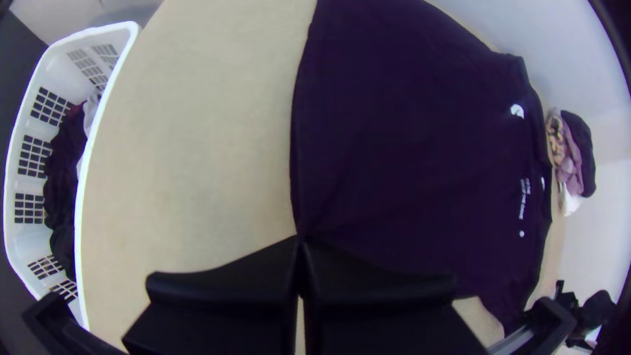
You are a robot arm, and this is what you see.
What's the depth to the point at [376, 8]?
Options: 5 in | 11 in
11 in
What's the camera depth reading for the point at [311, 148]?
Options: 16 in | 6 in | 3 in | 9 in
9 in
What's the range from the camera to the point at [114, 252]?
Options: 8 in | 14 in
8 in
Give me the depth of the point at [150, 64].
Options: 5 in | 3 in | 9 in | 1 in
9 in
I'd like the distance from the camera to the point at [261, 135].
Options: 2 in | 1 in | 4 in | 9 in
9 in
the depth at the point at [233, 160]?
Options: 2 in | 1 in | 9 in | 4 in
9 in
